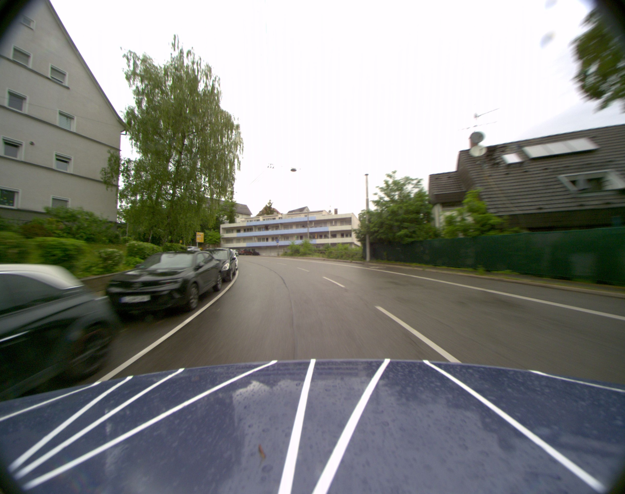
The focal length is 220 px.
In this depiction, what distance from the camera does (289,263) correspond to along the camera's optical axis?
74.5 feet

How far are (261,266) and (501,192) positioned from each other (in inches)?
686

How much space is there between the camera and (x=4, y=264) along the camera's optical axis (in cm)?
476

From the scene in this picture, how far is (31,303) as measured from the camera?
7.62 ft

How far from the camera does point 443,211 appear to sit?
646 inches

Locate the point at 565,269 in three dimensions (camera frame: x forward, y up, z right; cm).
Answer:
(811, -74, 932)

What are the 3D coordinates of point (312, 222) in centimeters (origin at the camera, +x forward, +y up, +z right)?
(5345, 654, -31)

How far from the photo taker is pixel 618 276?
677 centimetres

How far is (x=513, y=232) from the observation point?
11.2 metres

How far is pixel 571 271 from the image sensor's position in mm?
8007

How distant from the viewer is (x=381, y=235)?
18.1 meters

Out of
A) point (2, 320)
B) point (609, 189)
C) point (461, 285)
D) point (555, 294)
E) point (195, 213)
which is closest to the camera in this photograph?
point (2, 320)

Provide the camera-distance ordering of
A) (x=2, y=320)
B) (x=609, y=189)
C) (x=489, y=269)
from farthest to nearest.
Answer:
(x=609, y=189), (x=489, y=269), (x=2, y=320)

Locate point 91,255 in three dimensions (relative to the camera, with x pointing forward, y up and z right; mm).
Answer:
(7679, -212, -7776)

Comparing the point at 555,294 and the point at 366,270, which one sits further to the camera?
the point at 366,270

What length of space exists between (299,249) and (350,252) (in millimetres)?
14329

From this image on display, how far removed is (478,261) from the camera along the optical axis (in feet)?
37.4

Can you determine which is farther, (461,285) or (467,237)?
(467,237)

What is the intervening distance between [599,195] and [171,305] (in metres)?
18.5

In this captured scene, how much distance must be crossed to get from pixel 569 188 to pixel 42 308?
19.1 m

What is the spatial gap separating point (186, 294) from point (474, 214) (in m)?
15.6

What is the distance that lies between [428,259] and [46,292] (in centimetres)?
1628
